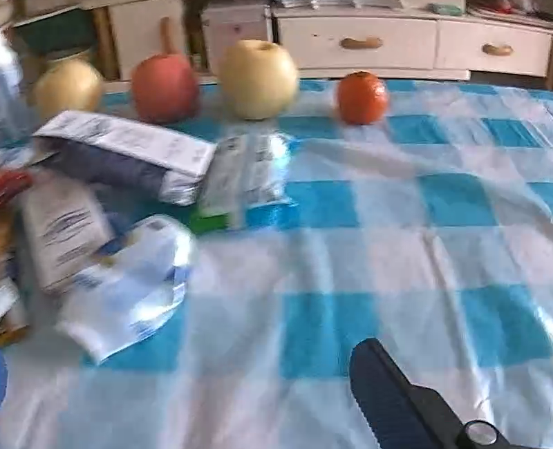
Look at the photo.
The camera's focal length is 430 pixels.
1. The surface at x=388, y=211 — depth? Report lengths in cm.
30.6 centimeters from the camera.
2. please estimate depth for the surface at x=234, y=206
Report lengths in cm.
It's 28.6 centimeters away.
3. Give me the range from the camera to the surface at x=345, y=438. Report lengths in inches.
Looks like 7.2 inches.
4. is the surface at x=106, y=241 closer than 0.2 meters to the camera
nope
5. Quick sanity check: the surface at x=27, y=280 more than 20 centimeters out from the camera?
yep
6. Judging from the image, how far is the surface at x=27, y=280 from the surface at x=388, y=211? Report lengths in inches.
10.3 inches or so.
